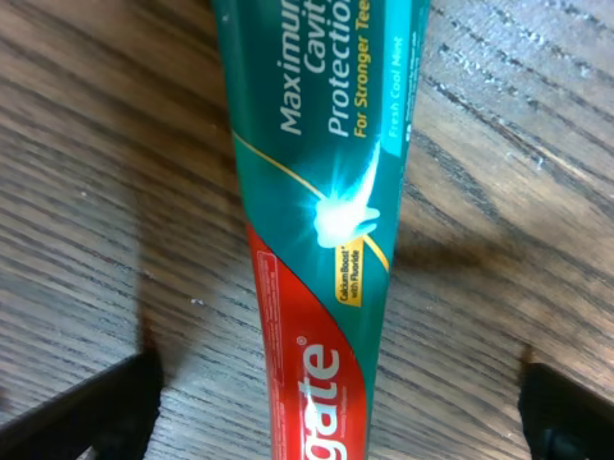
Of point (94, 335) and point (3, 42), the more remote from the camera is point (94, 335).
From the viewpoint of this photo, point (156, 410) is 0.097m away.
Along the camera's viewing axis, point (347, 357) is 0.069m out.
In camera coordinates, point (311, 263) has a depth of 0.064m.
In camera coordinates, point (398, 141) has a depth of 0.060m.
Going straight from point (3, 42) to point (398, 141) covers 0.064m.
